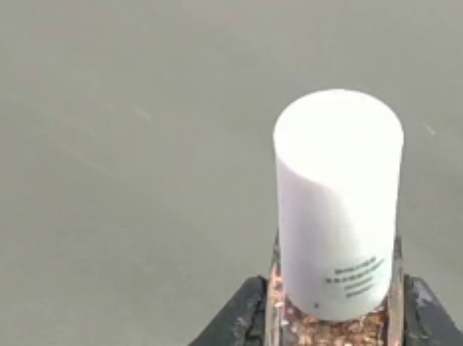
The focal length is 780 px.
| true width of the white cap | 0.015 m. |
